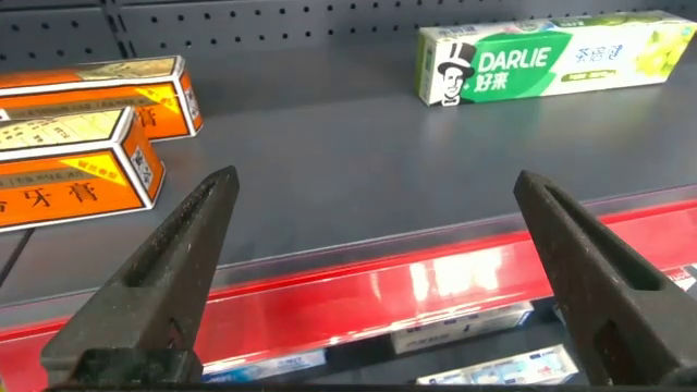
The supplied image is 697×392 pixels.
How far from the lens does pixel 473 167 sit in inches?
9.25

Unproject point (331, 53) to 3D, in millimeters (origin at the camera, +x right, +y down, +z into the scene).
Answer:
(-14, -156, 376)

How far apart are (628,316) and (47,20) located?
47.3cm

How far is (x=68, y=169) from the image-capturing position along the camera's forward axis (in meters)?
0.182

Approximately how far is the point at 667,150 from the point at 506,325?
41.8 cm

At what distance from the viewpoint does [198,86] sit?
1.067ft

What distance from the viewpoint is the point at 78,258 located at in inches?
7.20

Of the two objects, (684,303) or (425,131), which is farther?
(425,131)

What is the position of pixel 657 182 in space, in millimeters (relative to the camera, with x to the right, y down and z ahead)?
(198, -13, 223)

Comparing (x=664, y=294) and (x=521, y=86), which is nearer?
(x=664, y=294)

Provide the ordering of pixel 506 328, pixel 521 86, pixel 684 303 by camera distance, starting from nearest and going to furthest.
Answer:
pixel 684 303 < pixel 521 86 < pixel 506 328

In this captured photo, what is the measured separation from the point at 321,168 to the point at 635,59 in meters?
0.290

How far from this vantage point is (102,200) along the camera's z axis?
19.9 cm

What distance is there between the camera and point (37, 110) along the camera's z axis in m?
0.233

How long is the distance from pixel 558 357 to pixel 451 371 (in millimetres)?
156

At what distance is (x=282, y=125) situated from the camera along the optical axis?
274 millimetres

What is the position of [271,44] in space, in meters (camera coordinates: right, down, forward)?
(-0.079, -0.172, 0.389)

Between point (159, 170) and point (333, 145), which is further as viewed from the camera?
point (333, 145)

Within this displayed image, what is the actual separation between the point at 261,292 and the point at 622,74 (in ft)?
1.149

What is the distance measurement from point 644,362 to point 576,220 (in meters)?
0.041

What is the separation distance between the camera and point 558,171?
0.232 m

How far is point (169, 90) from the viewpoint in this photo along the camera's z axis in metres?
0.240

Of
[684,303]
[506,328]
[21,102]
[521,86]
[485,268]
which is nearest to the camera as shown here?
[684,303]
